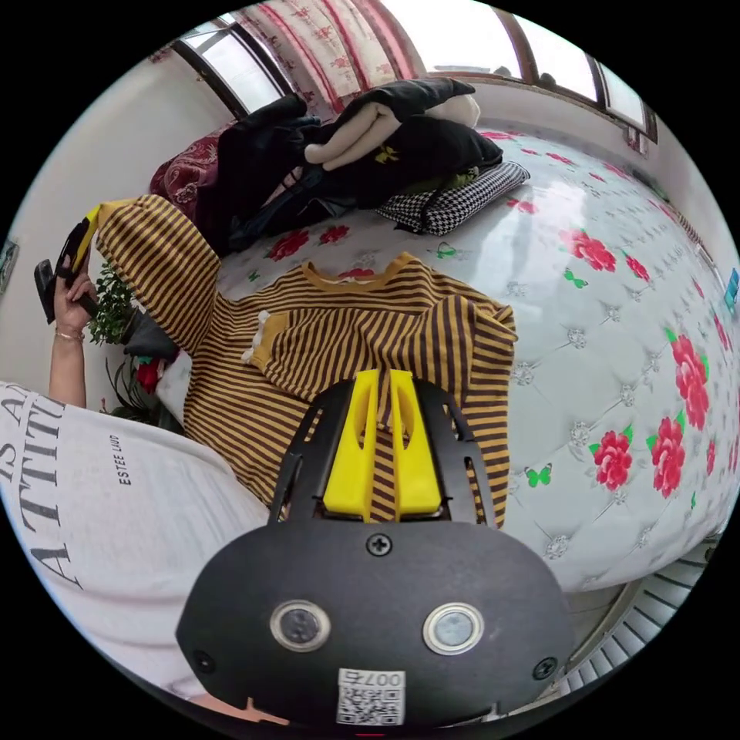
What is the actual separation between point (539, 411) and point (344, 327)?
0.789ft

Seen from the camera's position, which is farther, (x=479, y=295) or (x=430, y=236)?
(x=430, y=236)

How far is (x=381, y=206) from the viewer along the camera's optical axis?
32.9cm

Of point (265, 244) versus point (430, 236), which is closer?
point (430, 236)

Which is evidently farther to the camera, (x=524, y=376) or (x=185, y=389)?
(x=185, y=389)

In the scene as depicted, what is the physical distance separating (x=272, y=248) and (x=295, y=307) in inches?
11.24

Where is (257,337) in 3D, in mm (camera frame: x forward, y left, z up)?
(318, 185, 63)

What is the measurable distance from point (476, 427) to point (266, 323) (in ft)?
1.06

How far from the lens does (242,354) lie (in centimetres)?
32.7

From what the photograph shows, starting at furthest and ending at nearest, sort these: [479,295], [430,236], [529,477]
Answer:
[430,236], [479,295], [529,477]

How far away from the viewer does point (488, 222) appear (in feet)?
0.94

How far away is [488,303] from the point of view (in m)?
0.22

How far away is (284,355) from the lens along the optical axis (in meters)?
0.28

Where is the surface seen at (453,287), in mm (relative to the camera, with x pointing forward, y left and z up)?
(243, -101, 109)

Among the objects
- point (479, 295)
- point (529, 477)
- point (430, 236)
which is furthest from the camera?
point (430, 236)

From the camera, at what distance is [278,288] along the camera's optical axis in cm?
36.5

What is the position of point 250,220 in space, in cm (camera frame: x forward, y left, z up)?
(41.5, 31.1, 39.9)

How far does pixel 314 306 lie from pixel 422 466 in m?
0.30

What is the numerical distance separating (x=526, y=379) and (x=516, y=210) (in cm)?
34.5

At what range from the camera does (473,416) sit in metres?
0.18

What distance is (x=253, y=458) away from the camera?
0.25 metres

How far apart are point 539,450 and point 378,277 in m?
0.30

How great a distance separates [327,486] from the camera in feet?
0.21
